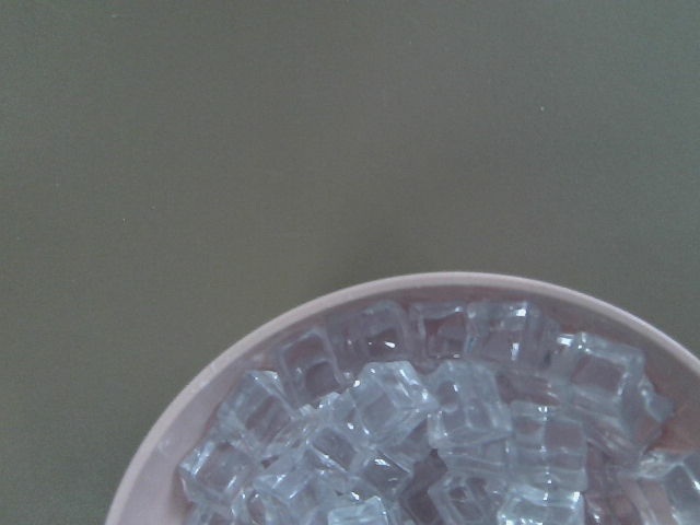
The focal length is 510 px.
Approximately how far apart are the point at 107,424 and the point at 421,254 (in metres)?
0.17

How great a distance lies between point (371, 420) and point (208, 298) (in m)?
0.10

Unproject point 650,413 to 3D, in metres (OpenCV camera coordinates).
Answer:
(0.096, 0.048, 0.163)

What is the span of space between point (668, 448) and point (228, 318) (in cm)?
17.8

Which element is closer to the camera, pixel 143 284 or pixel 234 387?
pixel 234 387

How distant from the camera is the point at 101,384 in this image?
23.4 cm

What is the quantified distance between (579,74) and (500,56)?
36 mm

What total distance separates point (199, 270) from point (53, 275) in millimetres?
68

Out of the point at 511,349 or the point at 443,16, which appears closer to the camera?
the point at 511,349

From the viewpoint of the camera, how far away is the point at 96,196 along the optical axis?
232 millimetres

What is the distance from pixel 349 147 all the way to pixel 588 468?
15.9 centimetres

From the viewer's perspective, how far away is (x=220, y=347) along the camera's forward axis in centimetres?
23.4

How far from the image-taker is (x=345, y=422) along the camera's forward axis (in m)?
0.18

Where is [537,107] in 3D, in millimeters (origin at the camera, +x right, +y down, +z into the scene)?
(84, -71, 228)

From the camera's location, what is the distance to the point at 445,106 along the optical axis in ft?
0.75

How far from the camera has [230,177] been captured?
0.23 metres

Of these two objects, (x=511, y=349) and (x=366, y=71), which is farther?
(x=366, y=71)

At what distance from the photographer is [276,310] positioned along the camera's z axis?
0.765 ft

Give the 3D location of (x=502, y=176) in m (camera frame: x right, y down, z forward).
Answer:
(0.069, -0.040, 0.229)

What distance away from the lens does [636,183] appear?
0.23 metres

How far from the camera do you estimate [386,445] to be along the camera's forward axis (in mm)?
179
